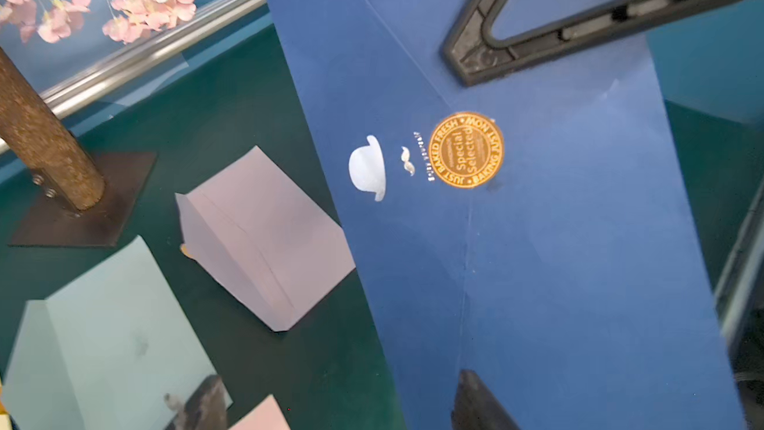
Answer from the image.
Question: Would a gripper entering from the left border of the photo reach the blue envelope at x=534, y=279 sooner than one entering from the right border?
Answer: no

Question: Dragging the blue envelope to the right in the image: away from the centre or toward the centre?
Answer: away from the centre

